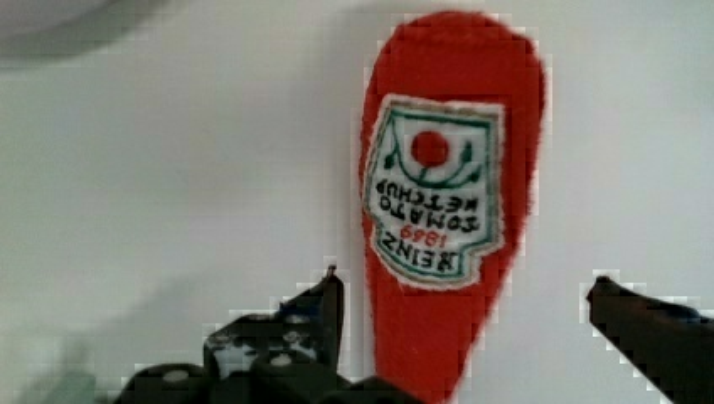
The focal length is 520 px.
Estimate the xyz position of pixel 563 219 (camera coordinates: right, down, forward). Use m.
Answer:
(0.084, 0.010, 0.220)

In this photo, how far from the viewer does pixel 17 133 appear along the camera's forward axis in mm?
225

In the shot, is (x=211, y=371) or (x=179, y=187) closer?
(x=211, y=371)

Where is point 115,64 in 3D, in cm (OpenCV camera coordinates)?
(-10.8, -5.7, 22.7)

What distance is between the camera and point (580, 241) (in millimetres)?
219

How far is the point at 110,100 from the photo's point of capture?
0.226 meters

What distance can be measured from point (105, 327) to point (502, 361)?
0.167m

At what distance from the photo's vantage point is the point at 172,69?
0.743 ft

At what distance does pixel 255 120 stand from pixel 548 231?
0.134m

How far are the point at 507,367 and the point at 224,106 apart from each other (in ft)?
0.531

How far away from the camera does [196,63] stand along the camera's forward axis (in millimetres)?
226

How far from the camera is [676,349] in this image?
0.416 feet

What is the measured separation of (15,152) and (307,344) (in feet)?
0.610

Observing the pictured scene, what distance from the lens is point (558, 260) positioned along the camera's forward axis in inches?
8.58

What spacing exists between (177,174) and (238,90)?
45 mm

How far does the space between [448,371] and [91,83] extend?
0.626 feet

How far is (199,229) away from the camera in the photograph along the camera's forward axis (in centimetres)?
22.3

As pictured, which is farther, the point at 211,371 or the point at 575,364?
the point at 575,364

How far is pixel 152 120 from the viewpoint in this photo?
0.741ft

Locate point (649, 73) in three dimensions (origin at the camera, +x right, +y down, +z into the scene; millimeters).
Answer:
(123, -54, 226)
